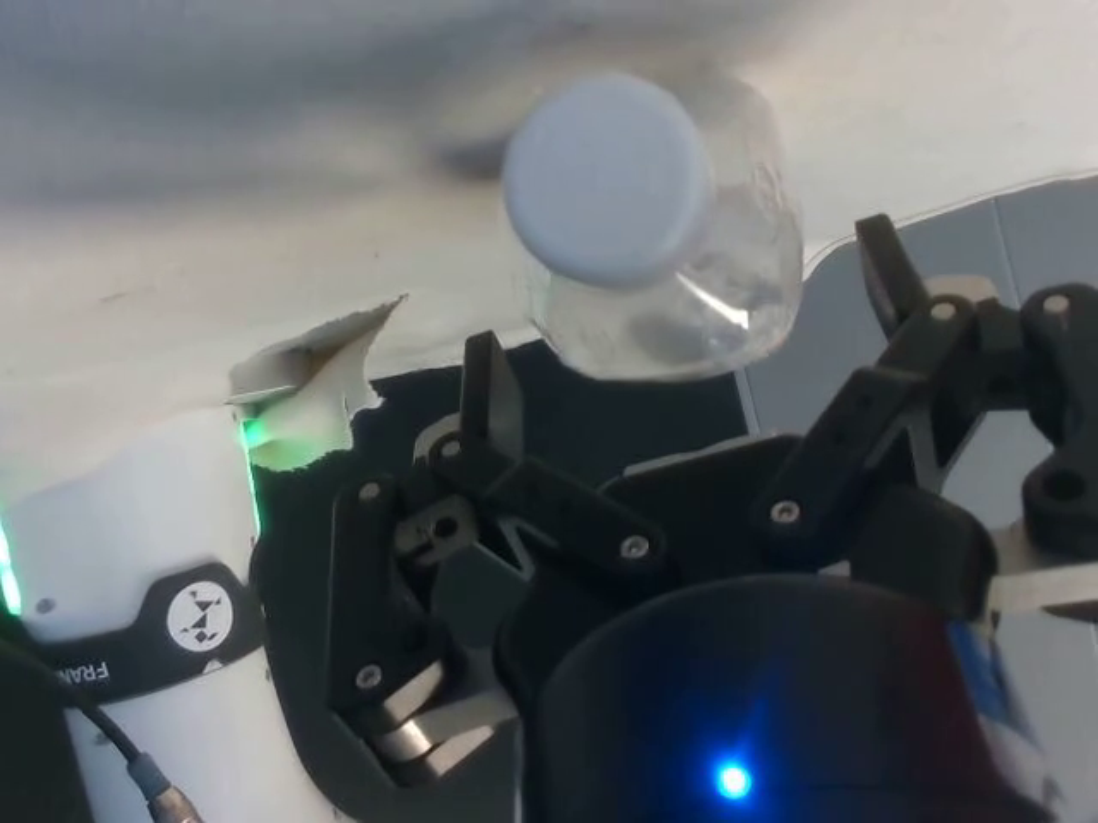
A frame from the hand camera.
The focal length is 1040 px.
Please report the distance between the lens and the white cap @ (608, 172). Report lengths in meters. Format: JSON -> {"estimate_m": 0.161}
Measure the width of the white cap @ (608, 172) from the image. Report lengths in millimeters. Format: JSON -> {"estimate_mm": 32}
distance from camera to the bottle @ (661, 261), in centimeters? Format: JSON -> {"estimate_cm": 16.2}
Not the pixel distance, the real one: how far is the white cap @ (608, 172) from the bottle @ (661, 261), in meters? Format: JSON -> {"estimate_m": 0.016}
